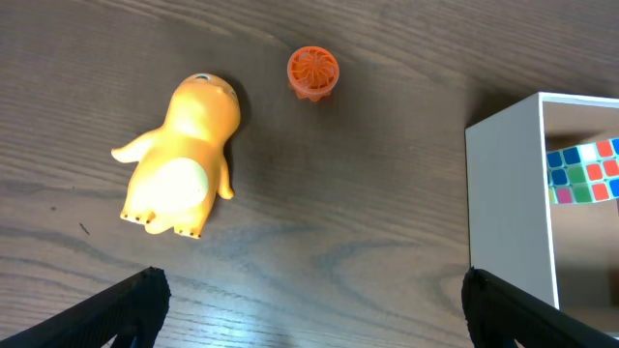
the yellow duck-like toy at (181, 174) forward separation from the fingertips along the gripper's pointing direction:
14.4 cm
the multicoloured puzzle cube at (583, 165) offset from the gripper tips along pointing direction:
20.1 cm
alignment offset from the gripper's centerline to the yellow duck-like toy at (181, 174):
Left: 9.9 cm, down: 3.3 cm
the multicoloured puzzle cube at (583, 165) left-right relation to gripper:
Right
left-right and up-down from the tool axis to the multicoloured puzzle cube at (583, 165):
Right: 26.0 cm, down: 5.1 cm
